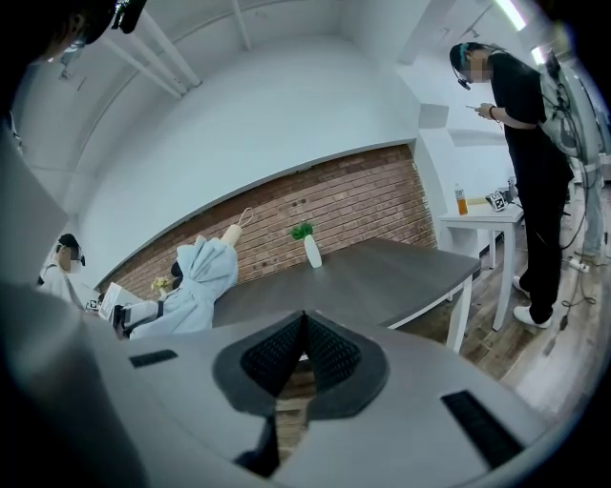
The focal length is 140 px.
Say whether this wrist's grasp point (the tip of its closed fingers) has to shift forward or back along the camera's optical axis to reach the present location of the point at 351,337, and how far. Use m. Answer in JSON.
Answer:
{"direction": "back", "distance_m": 0.041}

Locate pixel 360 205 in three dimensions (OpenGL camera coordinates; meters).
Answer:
(0.428, 0.273, -1.070)

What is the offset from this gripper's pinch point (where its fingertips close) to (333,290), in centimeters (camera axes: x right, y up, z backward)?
(11.8, -14.5, -44.0)

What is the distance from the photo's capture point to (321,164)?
3.412 feet

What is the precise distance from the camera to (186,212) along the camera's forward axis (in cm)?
94.7

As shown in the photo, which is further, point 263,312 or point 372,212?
point 372,212

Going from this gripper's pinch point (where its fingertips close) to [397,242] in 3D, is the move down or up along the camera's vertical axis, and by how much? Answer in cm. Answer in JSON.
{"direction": "up", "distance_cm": 3.9}

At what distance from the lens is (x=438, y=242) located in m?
1.071

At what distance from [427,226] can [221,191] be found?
5.694ft

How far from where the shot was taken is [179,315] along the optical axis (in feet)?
0.435

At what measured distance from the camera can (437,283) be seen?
0.320 meters

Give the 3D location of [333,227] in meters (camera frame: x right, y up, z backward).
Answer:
(0.215, 0.099, -1.088)

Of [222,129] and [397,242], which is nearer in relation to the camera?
[397,242]

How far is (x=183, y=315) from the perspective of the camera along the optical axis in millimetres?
138

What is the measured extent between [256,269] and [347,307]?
88.8cm

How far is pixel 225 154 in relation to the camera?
2.945ft

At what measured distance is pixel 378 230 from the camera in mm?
1088

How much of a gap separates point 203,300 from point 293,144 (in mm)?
1048

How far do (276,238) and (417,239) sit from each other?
121.8 centimetres

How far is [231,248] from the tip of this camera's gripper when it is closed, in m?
0.178

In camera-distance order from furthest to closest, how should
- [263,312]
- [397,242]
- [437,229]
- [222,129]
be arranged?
[437,229] → [222,129] → [397,242] → [263,312]

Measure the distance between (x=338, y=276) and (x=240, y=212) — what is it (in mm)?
893

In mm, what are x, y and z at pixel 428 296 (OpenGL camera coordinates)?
(322, -149, -298)

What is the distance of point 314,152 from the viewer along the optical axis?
2.963 feet

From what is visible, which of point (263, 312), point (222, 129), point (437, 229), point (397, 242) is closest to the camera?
point (263, 312)

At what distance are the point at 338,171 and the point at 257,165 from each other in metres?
0.605
